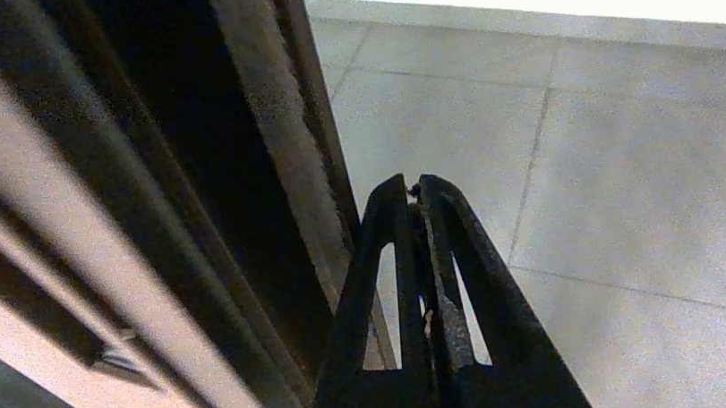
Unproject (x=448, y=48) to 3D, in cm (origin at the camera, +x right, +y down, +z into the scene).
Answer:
(26.7, -48.5, 180.7)

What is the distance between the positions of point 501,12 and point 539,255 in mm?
910

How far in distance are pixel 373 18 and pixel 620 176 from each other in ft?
3.282

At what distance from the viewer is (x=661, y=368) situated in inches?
44.22

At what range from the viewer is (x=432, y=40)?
1846 millimetres

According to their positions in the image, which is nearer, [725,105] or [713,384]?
[713,384]

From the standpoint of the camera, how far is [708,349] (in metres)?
1.125

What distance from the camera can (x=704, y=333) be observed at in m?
1.144

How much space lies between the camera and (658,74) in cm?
156.5

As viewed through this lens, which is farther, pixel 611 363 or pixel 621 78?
pixel 621 78

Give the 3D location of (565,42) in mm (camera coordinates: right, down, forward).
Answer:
(602, -481, 1714)

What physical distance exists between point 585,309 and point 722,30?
3.238 ft

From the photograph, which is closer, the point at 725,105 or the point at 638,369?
the point at 638,369

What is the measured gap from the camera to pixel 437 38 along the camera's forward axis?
184.2 cm

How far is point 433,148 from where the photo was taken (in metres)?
1.565

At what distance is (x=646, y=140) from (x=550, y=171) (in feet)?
0.859

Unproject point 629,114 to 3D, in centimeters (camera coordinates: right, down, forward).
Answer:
(69.7, -23.2, 149.9)

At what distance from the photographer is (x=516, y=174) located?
1.459m

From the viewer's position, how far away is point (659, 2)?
5.696 feet

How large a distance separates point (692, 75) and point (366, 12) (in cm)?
102.8

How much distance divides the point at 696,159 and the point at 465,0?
96.9 cm
